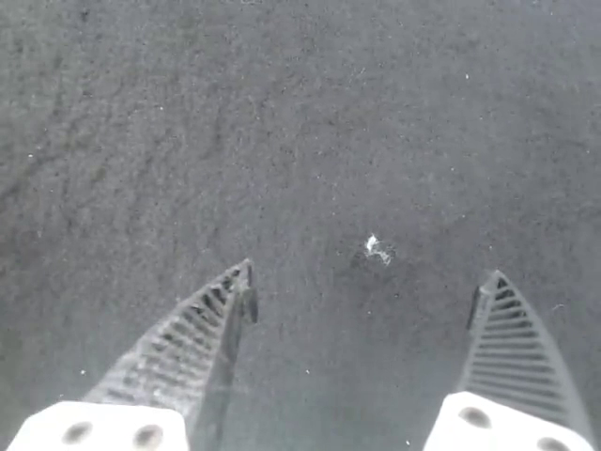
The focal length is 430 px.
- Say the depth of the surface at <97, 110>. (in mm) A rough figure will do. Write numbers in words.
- One hundred ninety-one millimetres.
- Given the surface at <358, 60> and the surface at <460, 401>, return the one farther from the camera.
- The surface at <358, 60>.
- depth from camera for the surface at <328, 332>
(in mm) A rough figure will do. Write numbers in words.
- One hundred seventy-three millimetres.
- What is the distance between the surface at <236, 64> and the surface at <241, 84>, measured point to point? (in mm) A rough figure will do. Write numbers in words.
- Ten millimetres.
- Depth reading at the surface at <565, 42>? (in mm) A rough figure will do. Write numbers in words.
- Two hundred millimetres.
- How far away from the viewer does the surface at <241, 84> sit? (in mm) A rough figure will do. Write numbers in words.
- One hundred ninety-four millimetres.
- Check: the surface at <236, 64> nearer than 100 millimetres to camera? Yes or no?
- No.
